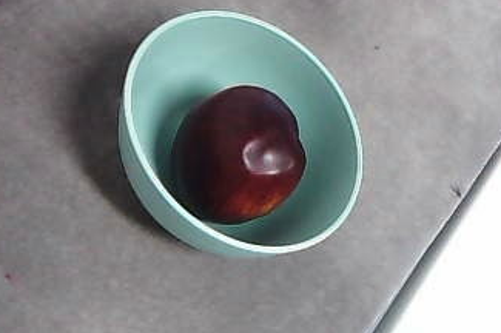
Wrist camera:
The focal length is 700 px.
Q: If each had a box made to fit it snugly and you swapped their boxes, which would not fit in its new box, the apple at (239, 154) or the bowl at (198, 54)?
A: the bowl
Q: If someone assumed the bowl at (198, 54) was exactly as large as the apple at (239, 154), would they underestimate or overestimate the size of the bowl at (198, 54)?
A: underestimate
